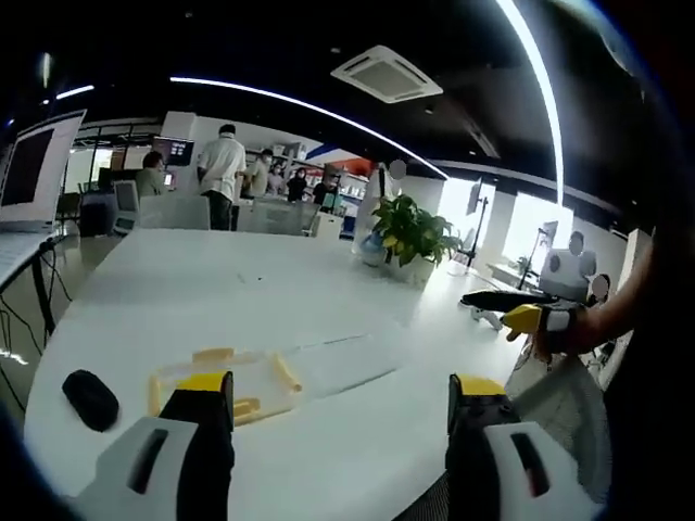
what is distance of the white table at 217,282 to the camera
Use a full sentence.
The distance between the camera and the white table at 217,282 comes out to 0.52 metres.

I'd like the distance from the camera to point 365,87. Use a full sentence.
The estimated depth of point 365,87 from the camera is 2.26 metres.

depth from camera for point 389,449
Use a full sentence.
Along the camera's viewing axis, point 389,449 is 0.21 metres out.

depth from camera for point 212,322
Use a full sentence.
Point 212,322 has a depth from the camera of 0.36 metres.

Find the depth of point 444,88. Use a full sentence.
Point 444,88 has a depth from the camera of 2.22 metres.

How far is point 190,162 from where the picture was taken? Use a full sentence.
Point 190,162 lies at roughly 2.48 metres from the camera.

